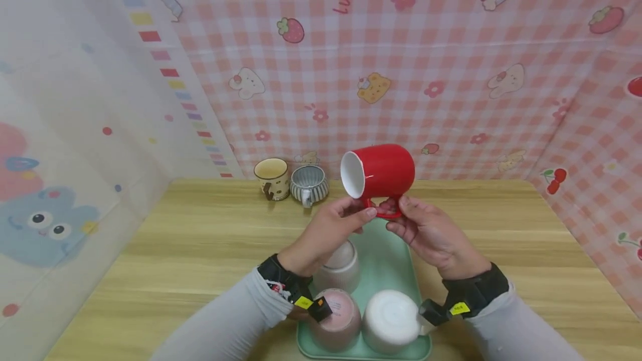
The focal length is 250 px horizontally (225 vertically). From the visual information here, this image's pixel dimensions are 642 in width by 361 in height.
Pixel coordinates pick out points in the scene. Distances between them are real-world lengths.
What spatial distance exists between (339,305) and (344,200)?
174 millimetres

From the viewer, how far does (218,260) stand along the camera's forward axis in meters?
0.534

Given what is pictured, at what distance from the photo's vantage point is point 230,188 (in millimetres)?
691

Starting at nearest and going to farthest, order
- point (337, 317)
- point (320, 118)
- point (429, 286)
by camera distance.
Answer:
point (337, 317), point (429, 286), point (320, 118)

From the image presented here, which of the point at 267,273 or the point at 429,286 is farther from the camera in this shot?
the point at 429,286

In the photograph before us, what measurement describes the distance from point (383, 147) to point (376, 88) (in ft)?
0.678

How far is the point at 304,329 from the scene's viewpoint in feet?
1.410

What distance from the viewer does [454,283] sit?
13.10 inches

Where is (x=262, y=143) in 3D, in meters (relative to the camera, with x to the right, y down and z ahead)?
(-0.155, -0.103, 0.635)

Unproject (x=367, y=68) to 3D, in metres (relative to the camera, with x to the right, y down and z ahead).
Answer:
(0.083, -0.237, 0.477)

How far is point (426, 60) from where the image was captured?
453 millimetres

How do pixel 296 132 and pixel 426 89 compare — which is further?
pixel 296 132

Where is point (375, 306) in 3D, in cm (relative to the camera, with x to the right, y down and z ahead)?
(7.5, 20.4, 36.4)

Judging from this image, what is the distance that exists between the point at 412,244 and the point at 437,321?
114 mm

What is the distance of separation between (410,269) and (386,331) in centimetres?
18.4

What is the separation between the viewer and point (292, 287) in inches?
12.71

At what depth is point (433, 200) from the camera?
0.672 m

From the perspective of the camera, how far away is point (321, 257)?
34.4 centimetres

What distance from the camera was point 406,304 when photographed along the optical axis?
1.182 ft

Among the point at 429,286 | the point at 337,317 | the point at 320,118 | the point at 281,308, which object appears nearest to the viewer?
the point at 281,308

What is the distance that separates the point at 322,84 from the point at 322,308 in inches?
17.04

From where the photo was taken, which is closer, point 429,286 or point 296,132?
point 429,286

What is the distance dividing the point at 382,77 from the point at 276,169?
1.063 feet
